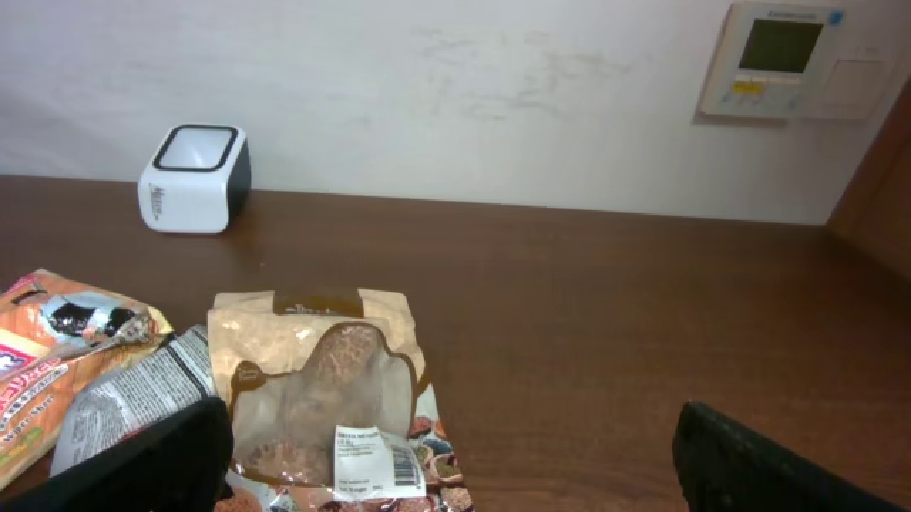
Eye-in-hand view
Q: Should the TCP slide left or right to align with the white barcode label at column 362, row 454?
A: Left.
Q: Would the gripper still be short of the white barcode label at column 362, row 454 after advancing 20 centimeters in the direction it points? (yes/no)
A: No.
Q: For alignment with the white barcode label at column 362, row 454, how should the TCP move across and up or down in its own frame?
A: Left: 4.9 centimeters; down: 13.0 centimeters.
